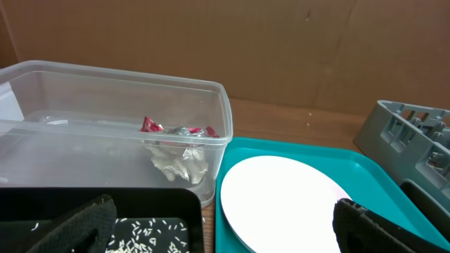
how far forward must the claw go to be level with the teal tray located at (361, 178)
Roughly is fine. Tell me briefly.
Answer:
Looks like 25 cm.
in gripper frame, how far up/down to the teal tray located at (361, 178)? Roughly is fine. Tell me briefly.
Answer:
Move the gripper 19 cm down.
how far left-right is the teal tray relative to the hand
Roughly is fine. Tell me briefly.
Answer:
Probably 24 cm to the right.
